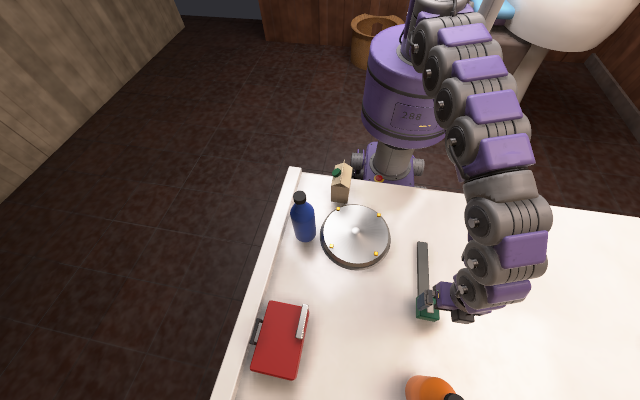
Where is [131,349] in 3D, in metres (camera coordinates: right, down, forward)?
(-0.873, 0.693, 1.167)

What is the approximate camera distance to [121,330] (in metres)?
1.212

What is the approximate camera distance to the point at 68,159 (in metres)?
1.844

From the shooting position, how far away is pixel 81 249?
144.9 centimetres

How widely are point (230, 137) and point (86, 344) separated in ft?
4.712

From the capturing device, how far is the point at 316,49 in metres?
2.620

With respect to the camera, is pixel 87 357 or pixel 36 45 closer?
pixel 87 357

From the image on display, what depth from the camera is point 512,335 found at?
0.655 meters

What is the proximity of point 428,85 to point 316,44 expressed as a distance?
2.666 meters

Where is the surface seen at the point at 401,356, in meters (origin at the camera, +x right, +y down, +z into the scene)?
(0.206, 0.395, 0.636)

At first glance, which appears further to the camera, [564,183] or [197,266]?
[564,183]

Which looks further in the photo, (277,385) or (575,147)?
(575,147)

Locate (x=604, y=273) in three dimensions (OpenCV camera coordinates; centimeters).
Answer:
(83.0, 21.4, 73.5)

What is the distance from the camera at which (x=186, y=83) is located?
7.679 ft

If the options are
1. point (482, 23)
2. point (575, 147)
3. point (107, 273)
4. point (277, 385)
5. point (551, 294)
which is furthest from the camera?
point (575, 147)

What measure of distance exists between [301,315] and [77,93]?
2.567 meters

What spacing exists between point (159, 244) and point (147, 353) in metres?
0.554

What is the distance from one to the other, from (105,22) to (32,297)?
217.0 cm

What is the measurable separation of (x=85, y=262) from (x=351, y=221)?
155.4 cm

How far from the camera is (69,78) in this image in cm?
191.6

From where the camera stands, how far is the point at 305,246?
805mm

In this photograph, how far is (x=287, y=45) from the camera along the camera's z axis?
2681 millimetres

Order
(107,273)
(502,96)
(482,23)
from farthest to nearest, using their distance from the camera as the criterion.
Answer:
(107,273), (482,23), (502,96)
